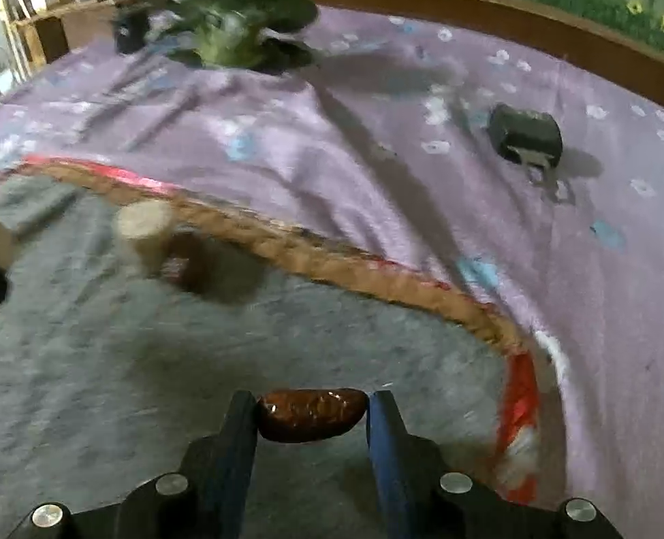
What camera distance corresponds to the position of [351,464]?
12.8 centimetres

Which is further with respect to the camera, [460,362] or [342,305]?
[342,305]

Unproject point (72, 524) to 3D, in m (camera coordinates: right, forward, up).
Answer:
(-0.050, 0.059, -0.049)

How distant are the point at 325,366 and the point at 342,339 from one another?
1.3cm

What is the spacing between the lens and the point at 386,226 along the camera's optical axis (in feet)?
0.66

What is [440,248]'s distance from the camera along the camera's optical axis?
0.20 meters

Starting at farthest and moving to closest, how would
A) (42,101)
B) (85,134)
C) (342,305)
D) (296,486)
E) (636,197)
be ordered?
(42,101)
(85,134)
(636,197)
(342,305)
(296,486)

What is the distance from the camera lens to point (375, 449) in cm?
10.1

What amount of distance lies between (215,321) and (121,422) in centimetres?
5.7

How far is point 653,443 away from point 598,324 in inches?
2.52

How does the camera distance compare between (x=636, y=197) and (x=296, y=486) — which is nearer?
(x=296, y=486)

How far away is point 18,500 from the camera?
0.357 feet

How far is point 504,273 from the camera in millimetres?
192

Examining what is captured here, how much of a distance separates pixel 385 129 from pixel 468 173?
0.232 ft

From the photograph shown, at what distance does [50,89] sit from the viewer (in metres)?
0.41

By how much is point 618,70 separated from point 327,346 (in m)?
1.22

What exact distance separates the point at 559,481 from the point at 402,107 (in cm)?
28.1

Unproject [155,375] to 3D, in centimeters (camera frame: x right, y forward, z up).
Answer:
(-6.9, 15.1, -4.1)

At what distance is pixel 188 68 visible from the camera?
0.40m

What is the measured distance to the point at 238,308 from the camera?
172 mm

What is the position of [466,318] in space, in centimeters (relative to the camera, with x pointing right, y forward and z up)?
(5.2, 15.6, -1.8)

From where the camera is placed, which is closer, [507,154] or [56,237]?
[56,237]

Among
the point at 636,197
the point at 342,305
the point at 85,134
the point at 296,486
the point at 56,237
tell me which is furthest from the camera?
the point at 85,134
